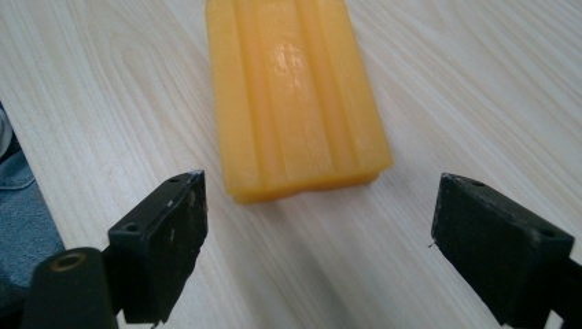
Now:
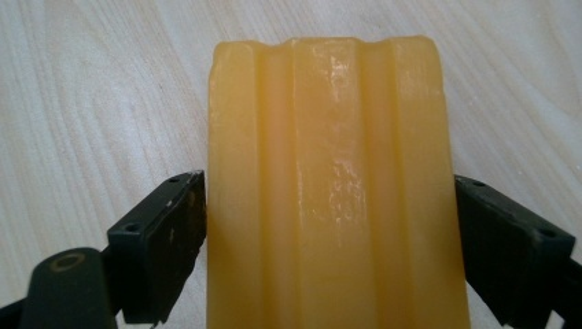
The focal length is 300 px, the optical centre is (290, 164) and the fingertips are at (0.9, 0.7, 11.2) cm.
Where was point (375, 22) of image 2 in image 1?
out of view
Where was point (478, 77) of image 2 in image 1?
[376, 15]
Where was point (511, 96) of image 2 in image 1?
[400, 23]
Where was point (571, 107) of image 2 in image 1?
[438, 25]
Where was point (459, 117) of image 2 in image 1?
[368, 40]
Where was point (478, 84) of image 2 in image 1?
[378, 19]
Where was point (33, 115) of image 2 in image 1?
[83, 72]
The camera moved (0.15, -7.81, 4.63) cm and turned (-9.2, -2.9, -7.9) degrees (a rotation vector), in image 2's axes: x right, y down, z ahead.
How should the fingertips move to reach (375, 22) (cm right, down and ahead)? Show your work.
Same point in image 1: out of view, so can't triangulate
Depth by eye ~ 12.4 cm
Right of the camera = (x - centre x) * depth / focal length = (375 - 290) * 12.4 / 300 = 3.5 cm
Down from the camera = (y - centre y) * depth / focal length = (22 - 164) * 12.4 / 300 = -5.9 cm
Offset = (right, down, depth) - fingertips = (3.5, -5.9, 12.4) - (0.9, 0.7, 11.2) = (2.6, -6.6, 1.2) cm
Would closing now pinch that exact spot? no
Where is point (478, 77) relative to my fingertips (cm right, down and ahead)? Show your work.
Same point in image 1: (376, 15)
Lens distortion: small
Without the rotation = (376, 15) rotated by (9.2, 2.9, 7.9) degrees = (428, -38)
Parallax in y = -38 - 77 = -115 px
Pixels from centre = -38 - 164 = -202 px
Depth = (focal length * move down - pixels from centre * move ahead) / parallax = (300 * (-7.81) - (-202) * 4.63) / (-115) = (-2343 - (-935.26)) / (-115) = -1407.74 / (-115) = 12.2 cm
Right of the camera = (x - centre x) * depth / focal length = (478 - 290) * 12.2 / 300 = 7.6 cm
Down from the camera = (y - centre y) * depth / focal length = (77 - 164) * 12.2 / 300 = -3.5 cm
Offset = (right, down, depth) - fingertips = (7.6, -3.5, 12.2) - (0.9, 0.7, 11.2) = (6.7, -4.2, 1.0) cm
Would closing now pinch that exact spot? no
